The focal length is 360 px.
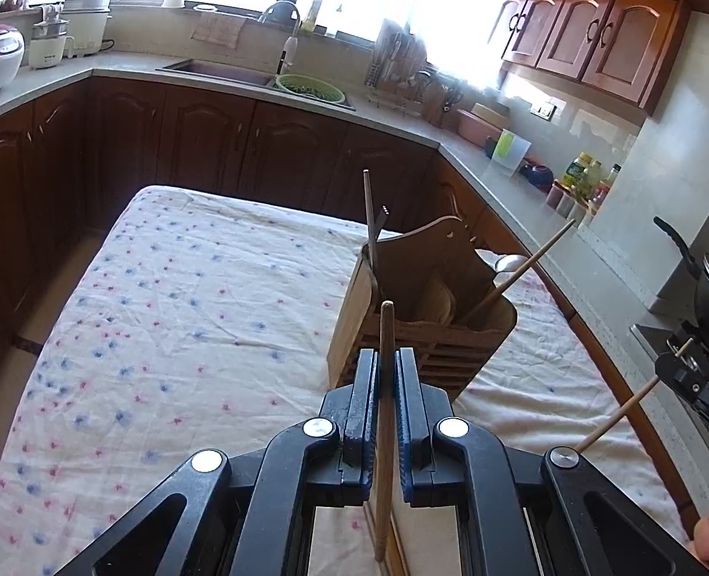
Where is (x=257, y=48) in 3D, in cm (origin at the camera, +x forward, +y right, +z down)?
(139.1, -48.5, -111.7)

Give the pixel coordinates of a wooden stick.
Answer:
(383,444)

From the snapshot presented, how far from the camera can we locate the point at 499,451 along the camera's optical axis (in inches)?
2.65

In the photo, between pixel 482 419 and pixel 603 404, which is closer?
pixel 482 419

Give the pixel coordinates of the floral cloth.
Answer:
[165,321]

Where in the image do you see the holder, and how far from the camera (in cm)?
(427,303), 32.8 cm

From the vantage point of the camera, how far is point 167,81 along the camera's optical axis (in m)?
1.003

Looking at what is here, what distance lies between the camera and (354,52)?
147.7cm

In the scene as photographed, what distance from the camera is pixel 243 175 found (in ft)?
4.228

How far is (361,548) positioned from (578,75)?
1363 mm

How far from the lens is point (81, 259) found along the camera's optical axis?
1.172 metres

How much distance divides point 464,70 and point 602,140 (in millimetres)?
958

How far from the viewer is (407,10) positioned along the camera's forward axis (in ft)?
4.911

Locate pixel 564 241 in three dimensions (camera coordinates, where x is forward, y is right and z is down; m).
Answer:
(0.844, 0.558, -0.118)

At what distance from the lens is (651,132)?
0.689 metres

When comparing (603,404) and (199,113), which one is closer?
(603,404)

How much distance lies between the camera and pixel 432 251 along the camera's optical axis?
0.322 m

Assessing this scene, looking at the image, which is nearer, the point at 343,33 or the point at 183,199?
the point at 183,199

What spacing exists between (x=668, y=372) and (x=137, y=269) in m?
0.523

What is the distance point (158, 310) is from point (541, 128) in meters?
1.765
